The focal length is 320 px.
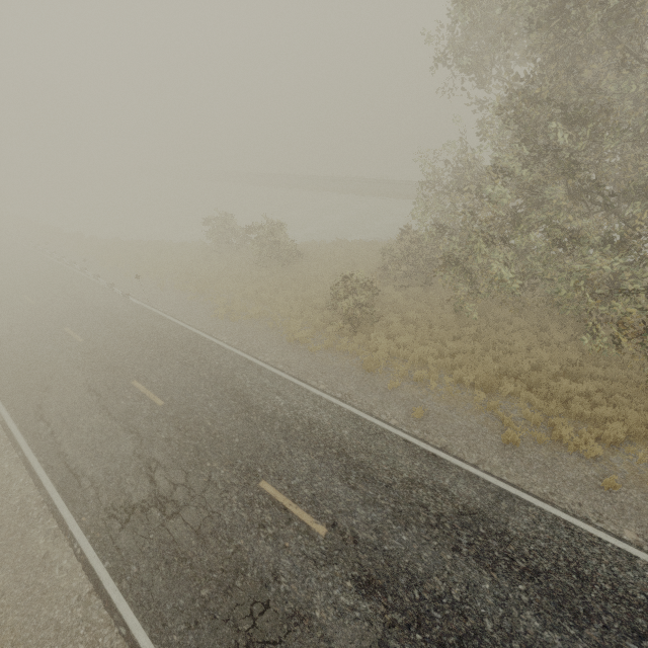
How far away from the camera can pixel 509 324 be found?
14203 mm

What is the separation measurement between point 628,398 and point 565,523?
579 cm

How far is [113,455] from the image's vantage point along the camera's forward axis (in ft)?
33.2

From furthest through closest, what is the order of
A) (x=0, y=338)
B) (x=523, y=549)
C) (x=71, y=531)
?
1. (x=0, y=338)
2. (x=71, y=531)
3. (x=523, y=549)

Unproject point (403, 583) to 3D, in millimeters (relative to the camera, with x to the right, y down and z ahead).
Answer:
(1668, 5451, 6801)

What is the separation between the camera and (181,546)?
7.80m

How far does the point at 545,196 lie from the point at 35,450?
1837cm

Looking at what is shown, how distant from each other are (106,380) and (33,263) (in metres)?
20.7

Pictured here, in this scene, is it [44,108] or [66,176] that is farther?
[66,176]

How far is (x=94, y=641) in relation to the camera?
6.66 m

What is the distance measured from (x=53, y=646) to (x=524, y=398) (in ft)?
44.9

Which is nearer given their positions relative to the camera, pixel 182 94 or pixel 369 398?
pixel 369 398

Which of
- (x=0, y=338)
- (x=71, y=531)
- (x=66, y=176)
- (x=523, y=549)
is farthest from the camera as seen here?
(x=66, y=176)

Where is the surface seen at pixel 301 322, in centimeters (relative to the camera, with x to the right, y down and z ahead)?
(-107, -7, 1528)

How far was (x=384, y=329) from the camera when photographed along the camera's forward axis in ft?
47.6

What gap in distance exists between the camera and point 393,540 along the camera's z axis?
750 centimetres

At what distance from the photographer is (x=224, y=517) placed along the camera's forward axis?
27.0 ft

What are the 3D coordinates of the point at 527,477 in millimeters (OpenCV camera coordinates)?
(5473, 4135, 8734)

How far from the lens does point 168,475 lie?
9359mm

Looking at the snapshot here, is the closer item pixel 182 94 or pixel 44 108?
pixel 44 108

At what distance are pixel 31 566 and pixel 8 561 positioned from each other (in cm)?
72
